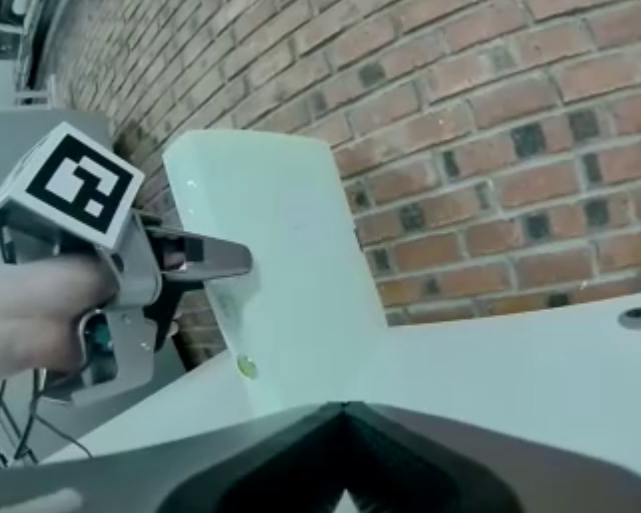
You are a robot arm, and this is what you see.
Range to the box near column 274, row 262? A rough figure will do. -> 0.32 m.
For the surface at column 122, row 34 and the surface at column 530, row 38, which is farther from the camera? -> The surface at column 122, row 34.
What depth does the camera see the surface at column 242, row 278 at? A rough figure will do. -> 0.29 m.
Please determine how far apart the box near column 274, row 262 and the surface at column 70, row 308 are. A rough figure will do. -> 0.20 m.
